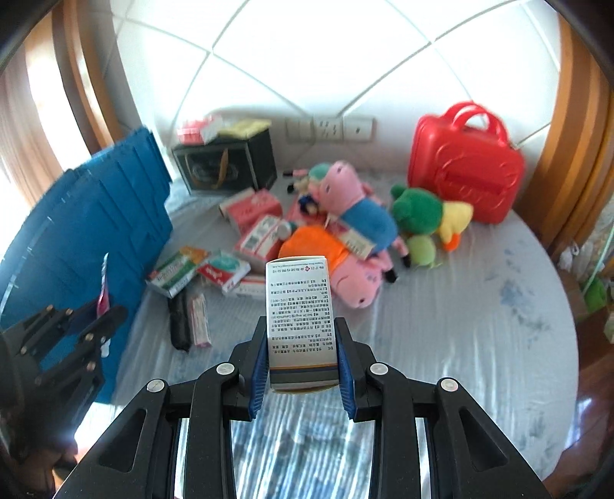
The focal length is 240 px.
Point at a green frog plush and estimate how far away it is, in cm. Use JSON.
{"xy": [416, 209], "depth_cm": 43.1}
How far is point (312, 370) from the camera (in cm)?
9.5
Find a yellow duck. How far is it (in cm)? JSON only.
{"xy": [455, 219], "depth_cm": 42.6}
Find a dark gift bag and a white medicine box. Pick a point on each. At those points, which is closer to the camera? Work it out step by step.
Dark gift bag: pixel (226, 163), depth ≈ 56.7 cm
White medicine box: pixel (299, 311), depth ≈ 10.5 cm
Depths: 10.5 < 56.7
Closer: white medicine box
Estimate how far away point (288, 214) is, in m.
0.524
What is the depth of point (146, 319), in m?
0.433
